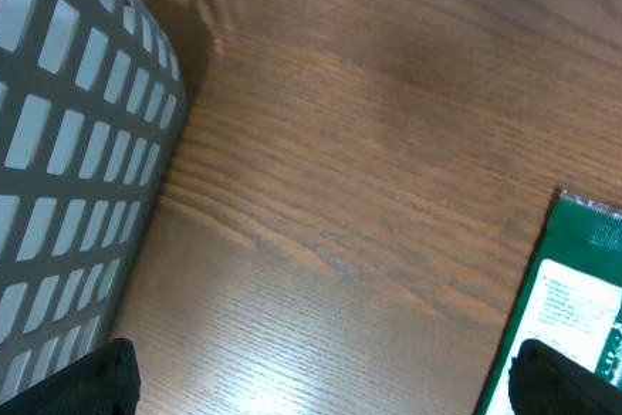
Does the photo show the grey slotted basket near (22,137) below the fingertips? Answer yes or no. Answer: No
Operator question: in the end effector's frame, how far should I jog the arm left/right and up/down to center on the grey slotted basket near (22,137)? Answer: 103 millimeters to the left, 22 millimeters up
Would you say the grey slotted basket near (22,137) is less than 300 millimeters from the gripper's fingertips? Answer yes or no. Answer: Yes
